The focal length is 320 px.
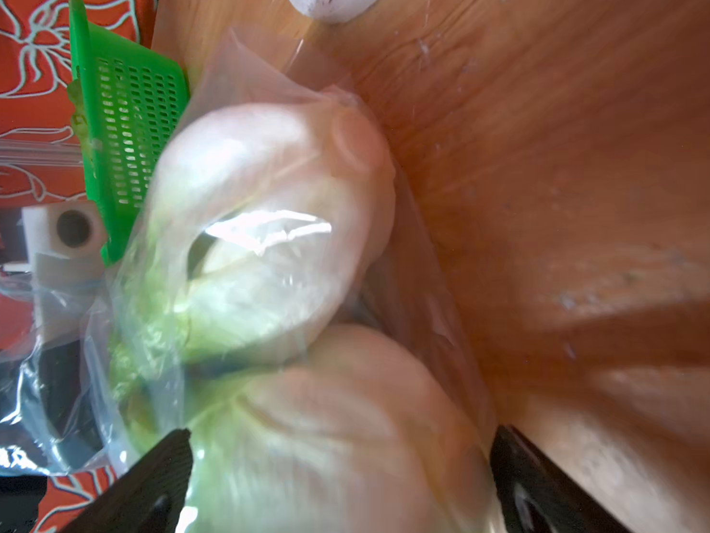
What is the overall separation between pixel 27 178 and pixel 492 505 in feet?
3.246

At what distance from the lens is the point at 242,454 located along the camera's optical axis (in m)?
0.089

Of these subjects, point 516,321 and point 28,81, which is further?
point 28,81

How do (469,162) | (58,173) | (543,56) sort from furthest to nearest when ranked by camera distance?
(58,173)
(469,162)
(543,56)

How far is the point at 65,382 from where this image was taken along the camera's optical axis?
17.8 centimetres

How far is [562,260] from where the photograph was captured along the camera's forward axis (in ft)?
0.332

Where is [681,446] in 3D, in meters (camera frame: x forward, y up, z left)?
(0.087, -0.043, -0.084)

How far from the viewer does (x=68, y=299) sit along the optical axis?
0.188 meters

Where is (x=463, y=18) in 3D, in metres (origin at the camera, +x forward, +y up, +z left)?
(0.114, 0.082, -0.038)

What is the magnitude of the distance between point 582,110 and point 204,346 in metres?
0.135

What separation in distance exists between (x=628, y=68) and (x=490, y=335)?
0.273 ft

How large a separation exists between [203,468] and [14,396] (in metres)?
0.162

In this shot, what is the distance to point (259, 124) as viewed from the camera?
9.5 cm

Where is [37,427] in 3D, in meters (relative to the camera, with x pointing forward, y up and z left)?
(0.172, -0.083, 0.175)

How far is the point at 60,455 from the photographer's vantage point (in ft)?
0.578

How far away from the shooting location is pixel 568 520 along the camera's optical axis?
0.068 metres

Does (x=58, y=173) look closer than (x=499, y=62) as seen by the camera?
No

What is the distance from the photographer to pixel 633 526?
0.097 m

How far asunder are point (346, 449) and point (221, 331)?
5.3 centimetres

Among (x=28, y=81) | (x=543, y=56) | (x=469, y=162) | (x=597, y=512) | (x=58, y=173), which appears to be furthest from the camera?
(x=58, y=173)

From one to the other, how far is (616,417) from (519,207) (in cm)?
6.4

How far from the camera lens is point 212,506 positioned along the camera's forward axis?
0.291 ft

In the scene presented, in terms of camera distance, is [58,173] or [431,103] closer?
[431,103]
